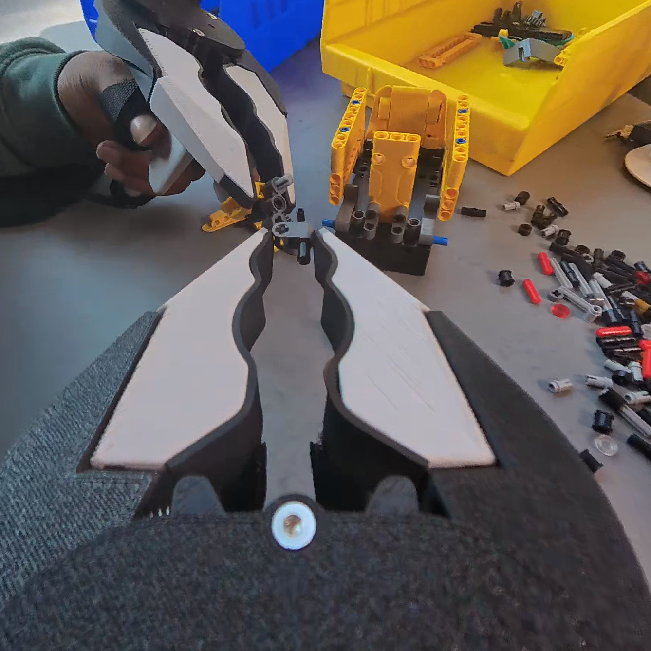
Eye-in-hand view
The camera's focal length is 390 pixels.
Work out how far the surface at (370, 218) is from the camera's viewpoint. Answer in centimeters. 22.7 centimeters
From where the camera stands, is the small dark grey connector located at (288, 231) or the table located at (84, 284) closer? the small dark grey connector
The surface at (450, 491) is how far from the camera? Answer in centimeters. 6.5 centimeters
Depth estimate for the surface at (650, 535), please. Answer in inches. 7.0 inches
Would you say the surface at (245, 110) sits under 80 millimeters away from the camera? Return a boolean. false
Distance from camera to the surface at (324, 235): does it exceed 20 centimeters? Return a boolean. false
